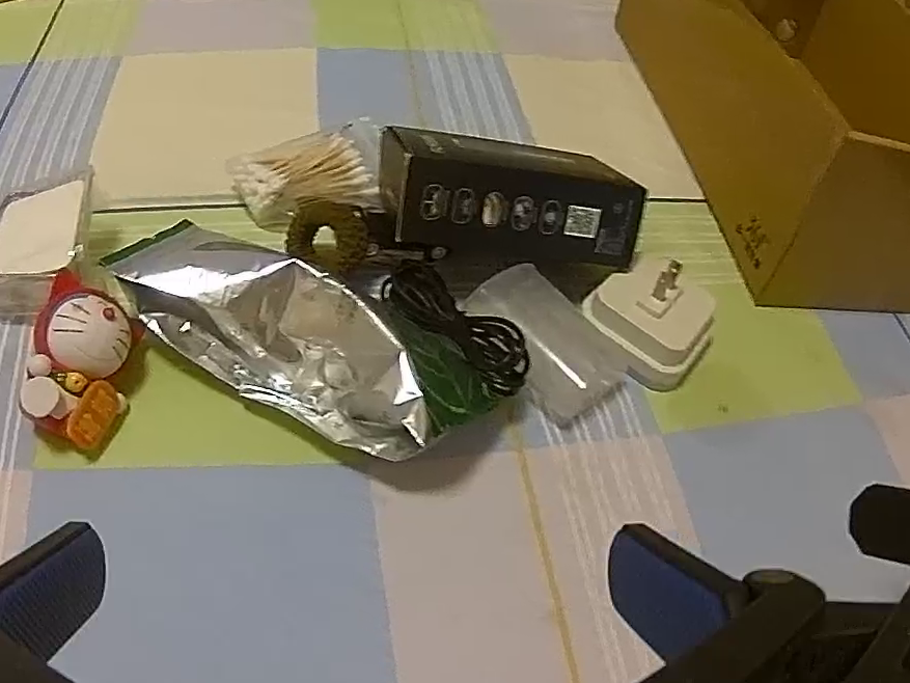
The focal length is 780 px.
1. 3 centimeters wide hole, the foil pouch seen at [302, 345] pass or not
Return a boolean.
false
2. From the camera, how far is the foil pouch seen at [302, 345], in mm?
approx. 340 millimeters
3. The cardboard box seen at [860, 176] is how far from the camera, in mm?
approx. 344 millimeters
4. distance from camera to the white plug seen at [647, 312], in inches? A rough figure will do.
approx. 15 inches
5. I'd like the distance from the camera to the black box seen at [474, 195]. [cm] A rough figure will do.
approx. 36 centimeters
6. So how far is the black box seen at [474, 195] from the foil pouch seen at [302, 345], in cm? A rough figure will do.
approx. 11 centimeters
